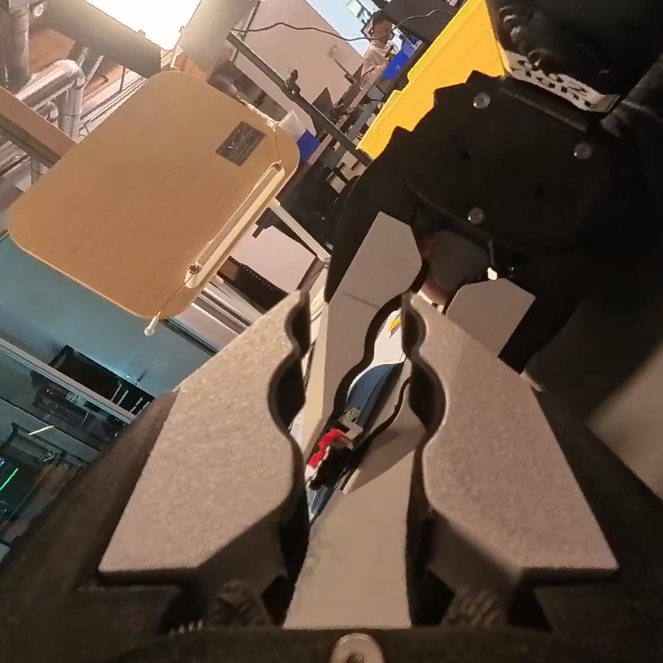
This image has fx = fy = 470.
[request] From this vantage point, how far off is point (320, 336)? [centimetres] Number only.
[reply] 18.3
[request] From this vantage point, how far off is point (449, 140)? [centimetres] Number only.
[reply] 17.1
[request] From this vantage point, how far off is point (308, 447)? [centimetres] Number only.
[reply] 18.3
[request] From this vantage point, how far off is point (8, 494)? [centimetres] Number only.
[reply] 493.9
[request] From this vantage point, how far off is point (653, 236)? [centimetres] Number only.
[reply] 19.9
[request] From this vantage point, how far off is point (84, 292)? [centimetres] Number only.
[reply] 432.8
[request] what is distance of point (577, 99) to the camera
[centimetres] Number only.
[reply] 15.1
